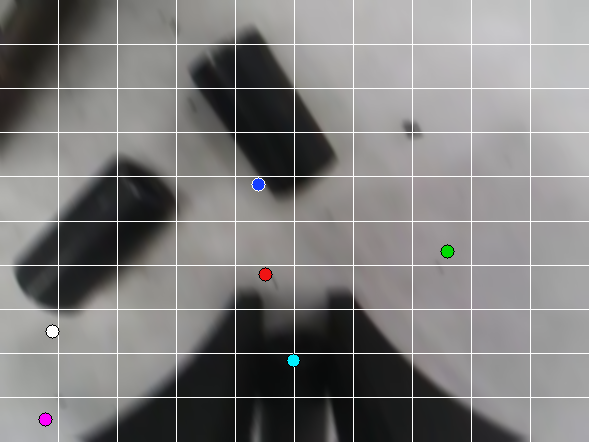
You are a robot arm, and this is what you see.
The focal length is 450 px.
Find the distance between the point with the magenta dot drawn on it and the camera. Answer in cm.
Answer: 12.0
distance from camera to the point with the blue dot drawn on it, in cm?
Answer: 11.1
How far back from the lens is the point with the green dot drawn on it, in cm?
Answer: 11.9
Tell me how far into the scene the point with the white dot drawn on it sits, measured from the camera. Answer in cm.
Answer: 11.5
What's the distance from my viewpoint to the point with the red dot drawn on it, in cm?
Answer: 11.6
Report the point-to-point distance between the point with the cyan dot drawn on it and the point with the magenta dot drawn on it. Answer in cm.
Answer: 7.3
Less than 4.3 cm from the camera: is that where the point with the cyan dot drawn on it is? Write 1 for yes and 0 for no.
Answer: 0
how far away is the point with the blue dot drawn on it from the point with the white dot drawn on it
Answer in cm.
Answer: 6.4
